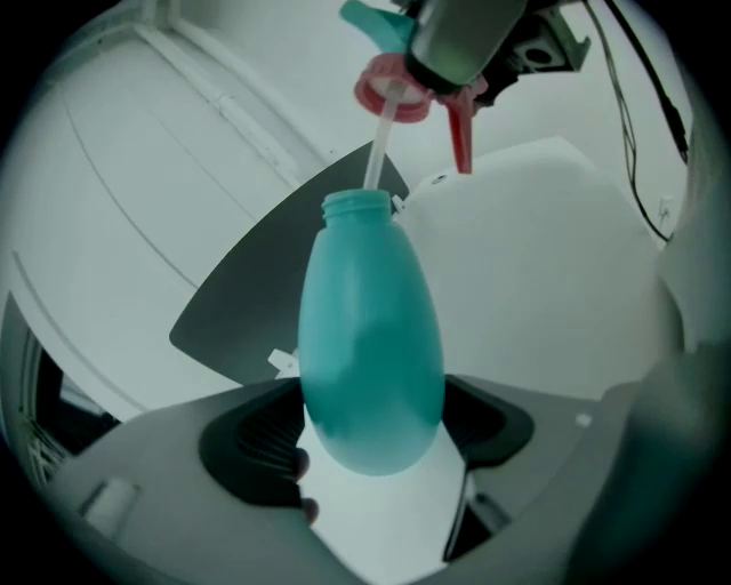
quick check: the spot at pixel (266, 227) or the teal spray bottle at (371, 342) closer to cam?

The teal spray bottle at (371, 342), it seems.

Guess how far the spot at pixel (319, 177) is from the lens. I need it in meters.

0.374 meters from the camera.

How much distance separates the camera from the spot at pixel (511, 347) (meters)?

It's roughly 0.141 meters from the lens.

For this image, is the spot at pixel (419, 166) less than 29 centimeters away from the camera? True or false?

false

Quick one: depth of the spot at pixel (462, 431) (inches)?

Approximately 2.2 inches.

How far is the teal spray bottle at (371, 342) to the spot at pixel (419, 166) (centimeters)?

83.5 centimeters

